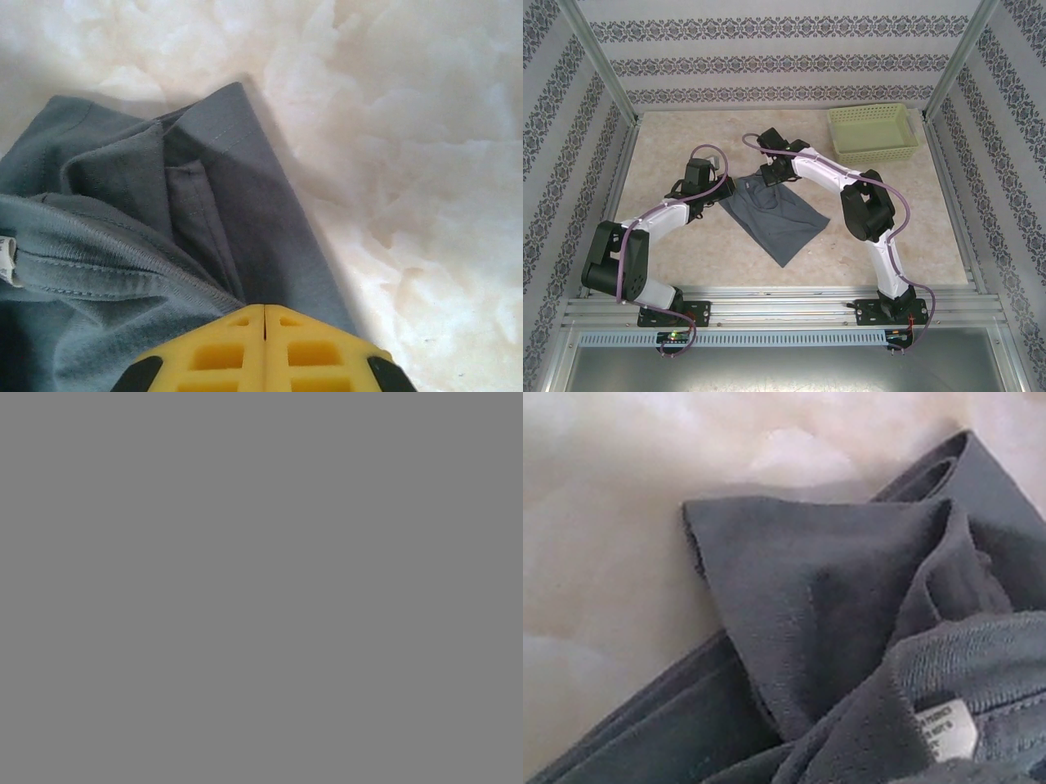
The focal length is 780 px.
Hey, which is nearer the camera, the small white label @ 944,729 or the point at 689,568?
The small white label @ 944,729.
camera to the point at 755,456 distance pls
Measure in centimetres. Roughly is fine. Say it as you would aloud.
Twenty centimetres.
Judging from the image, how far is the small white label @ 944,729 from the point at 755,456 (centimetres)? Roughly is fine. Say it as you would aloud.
Nine centimetres.
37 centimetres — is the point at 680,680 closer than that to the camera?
Yes.
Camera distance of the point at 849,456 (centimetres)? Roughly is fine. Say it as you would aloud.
Twenty-one centimetres.
